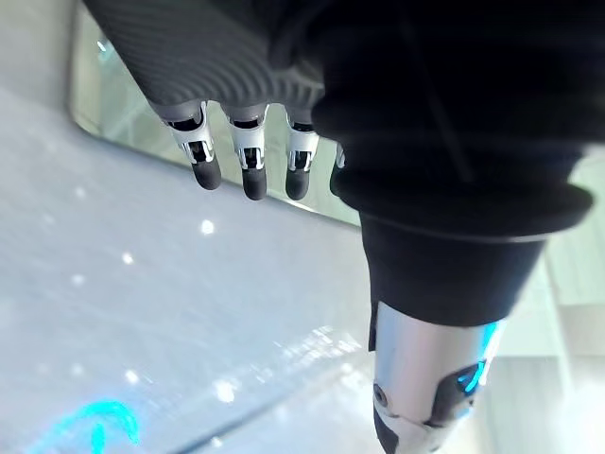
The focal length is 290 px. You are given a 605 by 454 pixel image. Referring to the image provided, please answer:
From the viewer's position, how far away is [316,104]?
63mm

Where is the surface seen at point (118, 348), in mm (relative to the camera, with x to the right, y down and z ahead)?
(-93, 54, 139)

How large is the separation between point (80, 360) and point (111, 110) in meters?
0.14

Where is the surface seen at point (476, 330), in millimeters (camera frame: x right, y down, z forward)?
(35, 20, 60)

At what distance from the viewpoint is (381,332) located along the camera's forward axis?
72 mm

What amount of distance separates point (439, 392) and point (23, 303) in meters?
0.16

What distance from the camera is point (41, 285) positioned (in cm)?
12.3

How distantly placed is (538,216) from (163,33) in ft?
0.28

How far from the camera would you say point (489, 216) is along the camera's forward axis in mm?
49

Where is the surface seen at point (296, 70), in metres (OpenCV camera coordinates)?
(-0.003, -0.039, 0.066)

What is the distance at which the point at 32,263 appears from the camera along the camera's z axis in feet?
0.40

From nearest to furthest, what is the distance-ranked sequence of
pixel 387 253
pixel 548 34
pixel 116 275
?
pixel 548 34 → pixel 387 253 → pixel 116 275

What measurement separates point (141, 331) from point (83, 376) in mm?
29

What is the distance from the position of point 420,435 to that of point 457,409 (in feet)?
0.04

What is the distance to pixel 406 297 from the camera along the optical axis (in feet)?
0.20

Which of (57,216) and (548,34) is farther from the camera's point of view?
(57,216)

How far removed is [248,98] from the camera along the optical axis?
0.257ft

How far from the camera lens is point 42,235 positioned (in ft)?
0.42

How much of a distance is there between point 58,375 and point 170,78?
0.13 metres

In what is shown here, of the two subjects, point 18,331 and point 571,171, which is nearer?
point 571,171

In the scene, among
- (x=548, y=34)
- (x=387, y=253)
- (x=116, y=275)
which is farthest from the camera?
(x=116, y=275)

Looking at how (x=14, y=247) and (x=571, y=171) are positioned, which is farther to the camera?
(x=14, y=247)

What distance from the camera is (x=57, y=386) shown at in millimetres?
118
